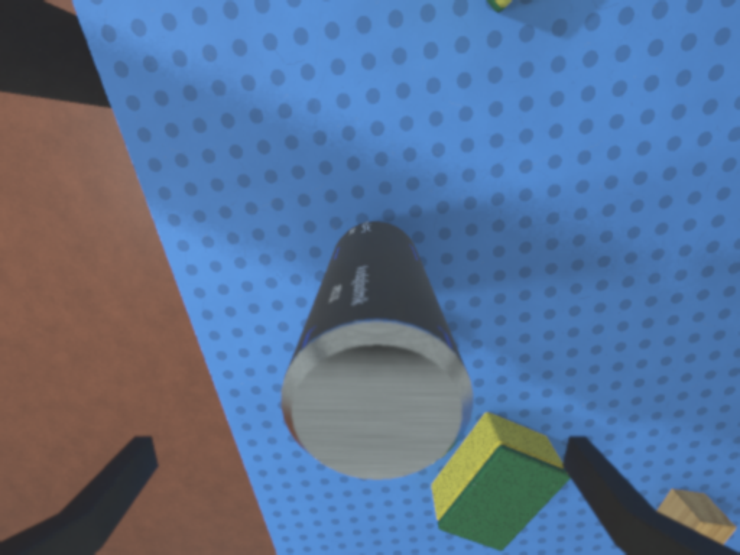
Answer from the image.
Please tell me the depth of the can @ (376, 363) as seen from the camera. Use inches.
Maybe 3.4 in.
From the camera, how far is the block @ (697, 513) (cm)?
26.3 cm, roughly.
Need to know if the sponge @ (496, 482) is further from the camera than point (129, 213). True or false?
False
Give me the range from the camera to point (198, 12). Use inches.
Close to 6.8 in.
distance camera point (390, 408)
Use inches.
I'd estimate 3.6 in.
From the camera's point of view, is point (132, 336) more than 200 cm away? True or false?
False
